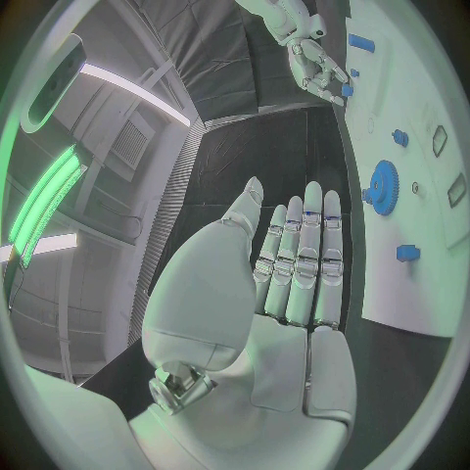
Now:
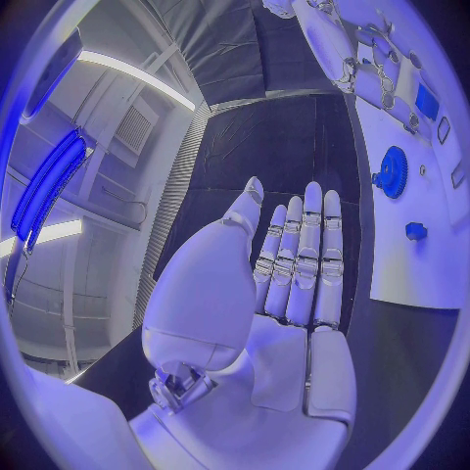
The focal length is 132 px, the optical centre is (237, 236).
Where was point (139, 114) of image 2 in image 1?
[135, 128]
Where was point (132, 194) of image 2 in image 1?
[128, 208]
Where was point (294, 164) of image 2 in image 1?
[286, 179]
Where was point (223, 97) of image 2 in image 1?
[217, 113]
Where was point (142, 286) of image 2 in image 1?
[137, 302]
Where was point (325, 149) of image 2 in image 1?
[317, 161]
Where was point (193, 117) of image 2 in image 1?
[188, 132]
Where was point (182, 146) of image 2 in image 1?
[177, 161]
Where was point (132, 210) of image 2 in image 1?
[128, 224]
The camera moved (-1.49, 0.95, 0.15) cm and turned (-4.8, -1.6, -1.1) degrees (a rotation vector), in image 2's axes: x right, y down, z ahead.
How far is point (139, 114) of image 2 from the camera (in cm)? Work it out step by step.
Same point in image 1: (135, 128)
Lens distortion: too large to triangulate
Depth by eye ≈ 132.3 cm
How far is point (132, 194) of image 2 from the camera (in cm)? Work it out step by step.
Same point in image 1: (128, 208)
Lens distortion: too large to triangulate
Depth by eye ≈ 151.2 cm
